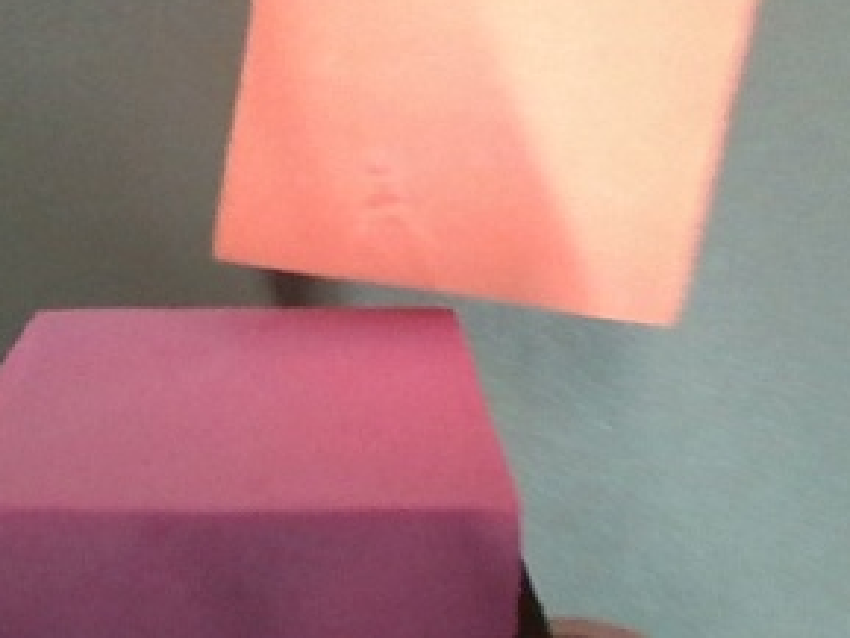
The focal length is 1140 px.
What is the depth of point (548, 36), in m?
0.14
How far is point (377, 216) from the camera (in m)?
0.15
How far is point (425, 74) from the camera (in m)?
0.14
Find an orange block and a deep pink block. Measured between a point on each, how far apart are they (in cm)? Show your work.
Orange block: pixel (498, 36), depth ~ 14.1 cm
Deep pink block: pixel (204, 565), depth ~ 10.7 cm
Difference across the image ~ 6.3 cm
Depth difference = 14.1 - 10.7 = 3.4 cm
Distance = sqrt(difference across the image**2 + depth difference**2) = sqrt(6.3**2 + 3.4**2) = 7.2 cm
